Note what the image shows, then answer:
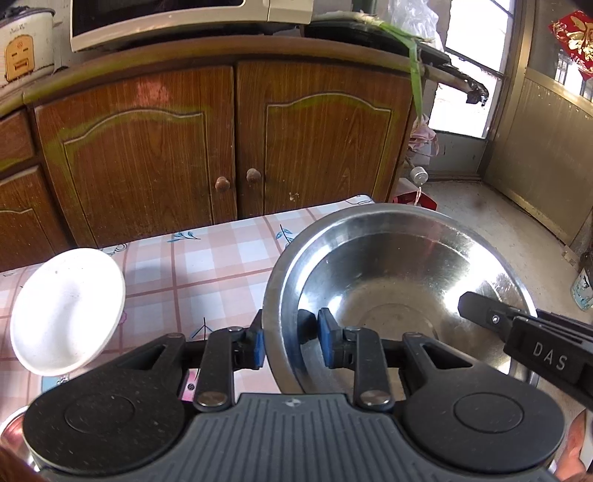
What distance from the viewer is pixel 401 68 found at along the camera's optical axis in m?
0.420

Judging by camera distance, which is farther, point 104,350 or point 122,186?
point 122,186

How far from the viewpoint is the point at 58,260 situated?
23.1 cm

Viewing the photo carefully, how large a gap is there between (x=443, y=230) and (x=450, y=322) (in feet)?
0.213

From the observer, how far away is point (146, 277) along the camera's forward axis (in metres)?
0.297

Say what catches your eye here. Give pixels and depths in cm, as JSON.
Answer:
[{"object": "steel bowl", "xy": [400, 282], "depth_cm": 18.7}, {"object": "white bowl", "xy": [67, 312], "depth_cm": 23.5}, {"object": "checked worktop", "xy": [222, 260], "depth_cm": 32.9}]

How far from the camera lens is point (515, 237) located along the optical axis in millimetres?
1232

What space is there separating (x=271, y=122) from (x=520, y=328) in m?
0.468

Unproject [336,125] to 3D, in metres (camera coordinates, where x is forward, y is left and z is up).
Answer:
(0.491, -0.081, 0.247)

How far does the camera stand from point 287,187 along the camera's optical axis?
557mm

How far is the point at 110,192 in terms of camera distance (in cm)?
42.3

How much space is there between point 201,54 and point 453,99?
1592 mm

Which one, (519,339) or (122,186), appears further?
(122,186)

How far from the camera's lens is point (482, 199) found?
4.908ft

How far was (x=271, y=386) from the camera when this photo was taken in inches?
8.88

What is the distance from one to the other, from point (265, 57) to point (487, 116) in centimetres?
191.3

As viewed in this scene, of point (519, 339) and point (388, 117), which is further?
point (388, 117)

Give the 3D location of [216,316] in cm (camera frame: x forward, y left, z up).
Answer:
(27.4, 8.1, -6.6)
